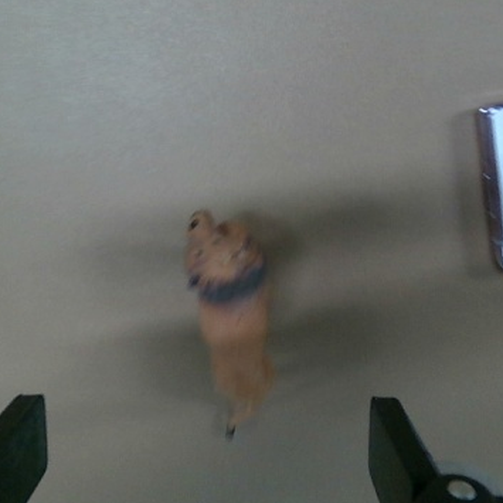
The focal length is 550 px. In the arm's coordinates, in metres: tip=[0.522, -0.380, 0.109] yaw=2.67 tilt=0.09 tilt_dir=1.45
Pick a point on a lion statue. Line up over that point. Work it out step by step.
Lion statue: at (233, 318)
Where the gripper would land: (214, 324)
Error right in the image ~ 0.008 m
Error up in the image ~ 0.003 m
Image right, in the arm's axes = (cos(yaw), sin(yaw)) = (cos(2.67), sin(2.67)) = (-0.891, 0.454)
Image up, in the arm's axes = (-sin(yaw), cos(yaw)) = (-0.454, -0.891)
Move = error right * image right + error up * image up = 0.008 * (-0.891, 0.454) + 0.003 * (-0.454, -0.891) = (-0.008, 0.001) m
Target = tip + move = (0.522, -0.380) + (-0.008, 0.001) = (0.514, -0.379) m
Distance to move = sqrt((-0.008)**2 + 0.001**2) = 0.008 m
Lined up before the move (within 0.02 m)? 0.008 < 0.02, so yes
